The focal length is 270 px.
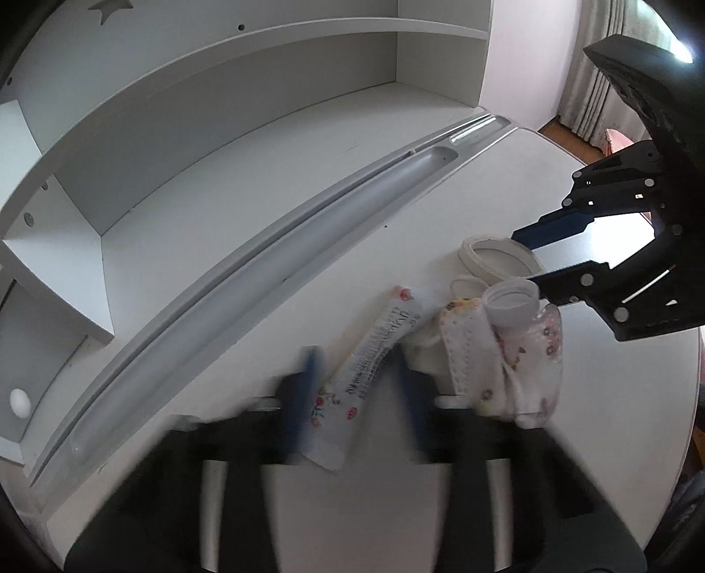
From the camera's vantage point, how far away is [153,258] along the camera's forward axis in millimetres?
169

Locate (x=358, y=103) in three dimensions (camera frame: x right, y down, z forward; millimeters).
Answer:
(6, -236, 293)

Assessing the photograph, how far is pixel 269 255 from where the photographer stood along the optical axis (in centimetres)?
16.5

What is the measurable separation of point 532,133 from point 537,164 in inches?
3.88

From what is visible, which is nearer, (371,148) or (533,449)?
(533,449)

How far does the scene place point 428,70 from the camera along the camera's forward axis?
29.8cm

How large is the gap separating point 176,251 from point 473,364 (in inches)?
8.07

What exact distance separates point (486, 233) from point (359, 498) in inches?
6.96

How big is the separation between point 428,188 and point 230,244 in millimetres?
152

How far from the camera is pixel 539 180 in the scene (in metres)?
0.210

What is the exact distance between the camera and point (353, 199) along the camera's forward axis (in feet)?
0.625

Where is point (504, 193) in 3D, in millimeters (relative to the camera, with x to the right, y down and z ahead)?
(128, -79, 196)

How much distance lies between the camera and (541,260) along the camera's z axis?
0.517 feet

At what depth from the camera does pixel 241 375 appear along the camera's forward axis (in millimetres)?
126

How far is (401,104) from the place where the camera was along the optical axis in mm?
291

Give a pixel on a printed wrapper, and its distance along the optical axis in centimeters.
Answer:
[375,348], 12.5 centimeters

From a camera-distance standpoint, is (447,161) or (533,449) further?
(447,161)

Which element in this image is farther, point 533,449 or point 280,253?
point 280,253
